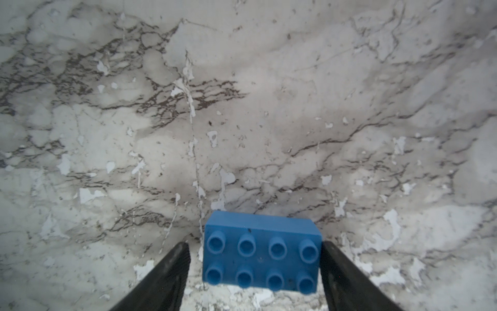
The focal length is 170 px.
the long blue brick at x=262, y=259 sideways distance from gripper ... right 0.6 cm
